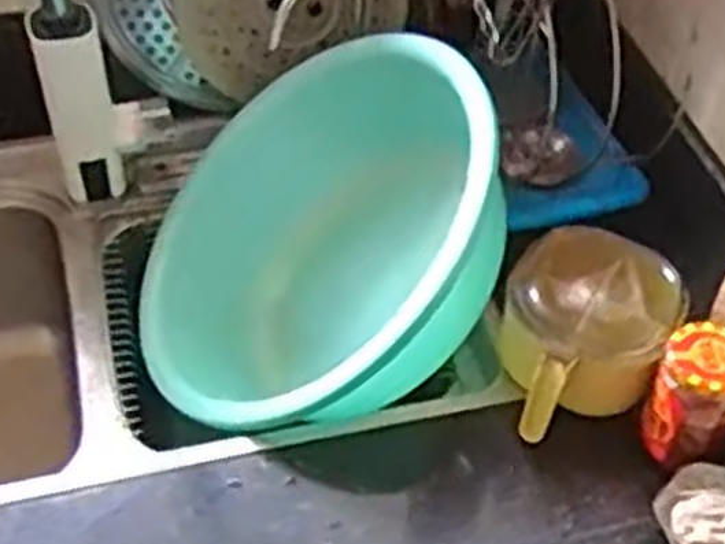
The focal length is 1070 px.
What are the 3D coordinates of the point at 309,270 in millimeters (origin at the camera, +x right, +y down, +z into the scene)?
(-54, -1, 1099)

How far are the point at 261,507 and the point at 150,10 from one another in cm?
51.3

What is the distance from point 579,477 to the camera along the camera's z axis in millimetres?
842

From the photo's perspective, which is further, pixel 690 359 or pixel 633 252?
pixel 633 252

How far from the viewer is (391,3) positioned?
1094 millimetres

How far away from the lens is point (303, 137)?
3.408 feet

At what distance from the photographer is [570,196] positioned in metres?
1.028

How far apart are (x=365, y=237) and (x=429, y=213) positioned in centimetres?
7.4

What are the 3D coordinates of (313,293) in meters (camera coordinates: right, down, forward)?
(-0.050, 0.023, 1.105)

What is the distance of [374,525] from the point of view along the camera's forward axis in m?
0.816

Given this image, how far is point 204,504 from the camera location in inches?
32.46

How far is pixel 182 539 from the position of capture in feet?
2.635

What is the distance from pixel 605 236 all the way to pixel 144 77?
0.501m

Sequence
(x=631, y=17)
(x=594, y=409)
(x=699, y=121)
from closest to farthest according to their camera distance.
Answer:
(x=594, y=409) < (x=699, y=121) < (x=631, y=17)

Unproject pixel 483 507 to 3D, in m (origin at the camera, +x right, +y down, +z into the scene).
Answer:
(0.094, 0.184, 0.821)

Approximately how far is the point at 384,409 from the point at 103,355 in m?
0.267

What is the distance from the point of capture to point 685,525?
78.2 cm

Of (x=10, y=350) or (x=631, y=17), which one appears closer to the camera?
(x=631, y=17)

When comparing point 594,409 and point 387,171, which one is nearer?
point 594,409

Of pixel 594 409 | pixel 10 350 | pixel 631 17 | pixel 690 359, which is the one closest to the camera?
pixel 690 359

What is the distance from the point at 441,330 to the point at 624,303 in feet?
0.589

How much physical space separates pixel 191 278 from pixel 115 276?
77mm

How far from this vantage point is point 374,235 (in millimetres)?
1064
